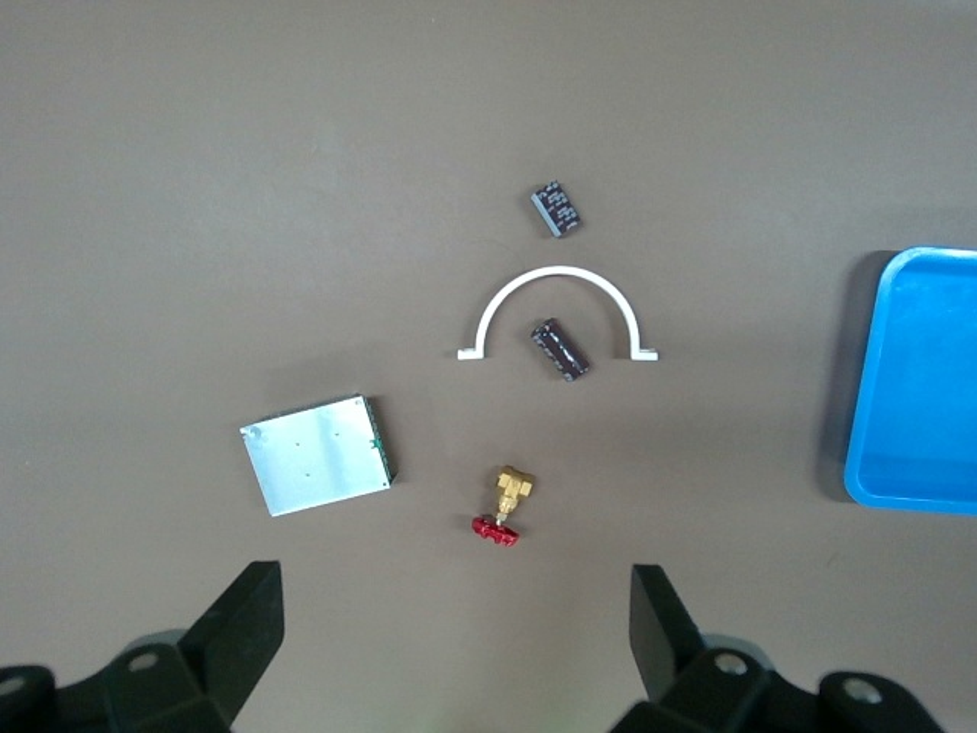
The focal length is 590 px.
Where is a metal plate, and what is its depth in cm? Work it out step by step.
Pixel: (316, 457)
Endpoints: (257, 473), (379, 439)
Size in pixels = sqrt((379 - 257)^2 + (473 - 439)^2) = 127 px
Physical size ≈ 13.0 cm
Depth = focal length * physical size / size in pixels = 590 * 13.0 / 127 = 60.4 cm
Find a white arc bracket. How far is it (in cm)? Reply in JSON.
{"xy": [557, 271], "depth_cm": 57.8}
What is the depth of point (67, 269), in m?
0.60
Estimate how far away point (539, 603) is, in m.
0.66
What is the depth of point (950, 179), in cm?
57.4
